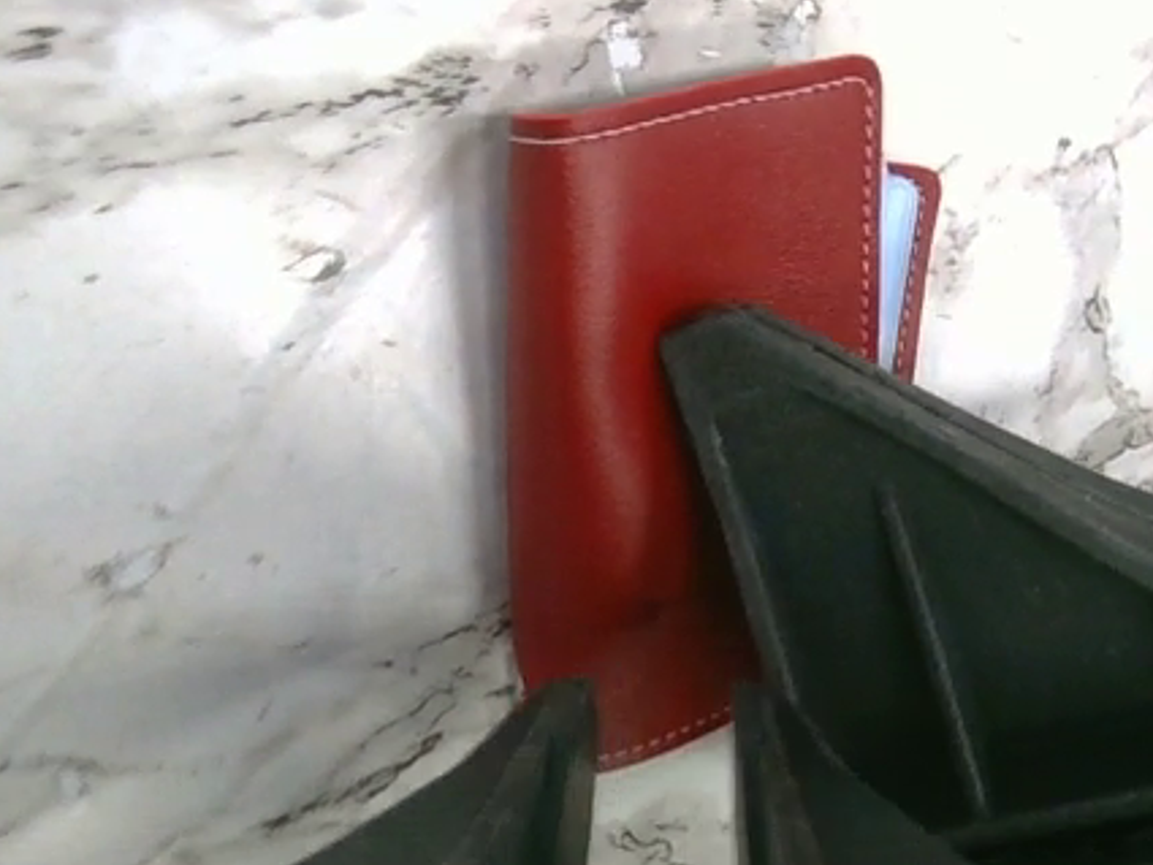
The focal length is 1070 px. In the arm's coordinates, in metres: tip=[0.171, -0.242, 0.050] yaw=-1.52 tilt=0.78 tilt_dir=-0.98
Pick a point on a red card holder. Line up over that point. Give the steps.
Red card holder: pixel (663, 207)
Where the gripper would land: (541, 617)
Gap right in the picture ≈ 0.021 m
Gap up in the picture ≈ 0.062 m
Picture right, in the arm's axes = (cos(yaw), sin(yaw)) = (cos(-1.52), sin(-1.52)) = (0.051, -0.999)
Picture up, in the arm's axes = (-sin(yaw), cos(yaw)) = (0.999, 0.051)
Move = gap right × picture right + gap up × picture up = 0.021 × (0.051, -0.999) + 0.062 × (0.999, 0.051) = (0.063, -0.018) m
Goal = tip + move = (0.171, -0.242) + (0.063, -0.018) = (0.234, -0.260) m
Length of the move = √(0.063² + (-0.018)²) = 0.066 m
Lined up before moving (within 0.02 m)? 0.066 ≥ 0.02, so no
